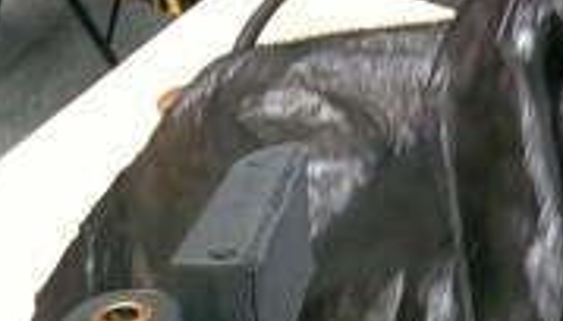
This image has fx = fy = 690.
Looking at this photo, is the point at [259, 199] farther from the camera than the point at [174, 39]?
no
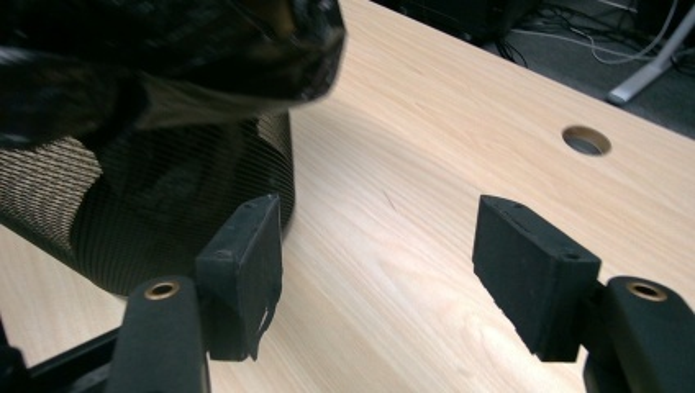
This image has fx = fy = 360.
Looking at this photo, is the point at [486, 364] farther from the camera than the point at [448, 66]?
no
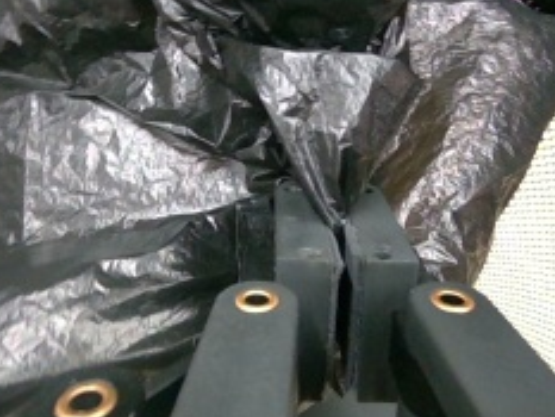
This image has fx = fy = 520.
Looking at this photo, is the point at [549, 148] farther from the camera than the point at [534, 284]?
yes
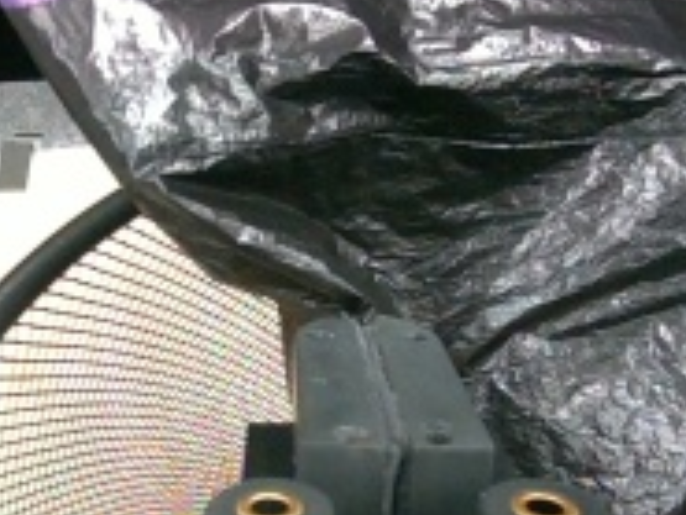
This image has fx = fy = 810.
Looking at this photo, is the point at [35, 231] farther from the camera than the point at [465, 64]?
yes
